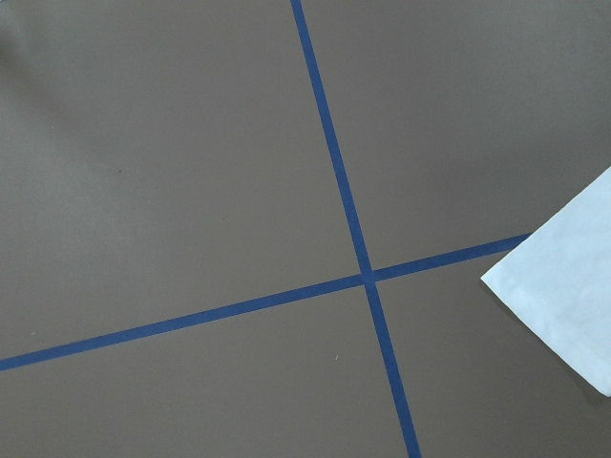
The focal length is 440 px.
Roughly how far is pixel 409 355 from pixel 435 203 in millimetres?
134

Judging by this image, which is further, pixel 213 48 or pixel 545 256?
pixel 213 48

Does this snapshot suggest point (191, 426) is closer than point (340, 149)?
Yes

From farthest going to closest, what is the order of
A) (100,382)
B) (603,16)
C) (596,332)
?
(603,16)
(100,382)
(596,332)

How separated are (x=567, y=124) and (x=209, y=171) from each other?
333 millimetres

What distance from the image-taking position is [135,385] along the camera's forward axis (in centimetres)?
38.9

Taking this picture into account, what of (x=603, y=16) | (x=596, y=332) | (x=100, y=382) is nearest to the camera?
(x=596, y=332)

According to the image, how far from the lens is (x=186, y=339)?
15.48 inches

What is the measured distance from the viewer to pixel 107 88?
1.511 feet

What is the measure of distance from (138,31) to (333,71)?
0.216 m

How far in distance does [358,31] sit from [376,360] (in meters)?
0.316

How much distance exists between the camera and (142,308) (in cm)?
40.4

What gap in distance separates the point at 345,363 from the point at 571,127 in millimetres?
292

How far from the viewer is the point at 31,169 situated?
1.471ft

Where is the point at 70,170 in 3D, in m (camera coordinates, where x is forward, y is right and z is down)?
(0.444, -0.236, -0.061)

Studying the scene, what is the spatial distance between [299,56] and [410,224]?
20.2 centimetres

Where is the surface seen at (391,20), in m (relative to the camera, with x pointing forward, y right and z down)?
(0.444, 0.086, -0.211)

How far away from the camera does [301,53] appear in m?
0.446

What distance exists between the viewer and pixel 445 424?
0.356m

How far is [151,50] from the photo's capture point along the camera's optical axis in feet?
1.527

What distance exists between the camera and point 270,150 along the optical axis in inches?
16.76

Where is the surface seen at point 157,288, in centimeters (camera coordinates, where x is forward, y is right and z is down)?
(40.6, -13.6, 5.2)

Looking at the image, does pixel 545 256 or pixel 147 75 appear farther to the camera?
pixel 147 75
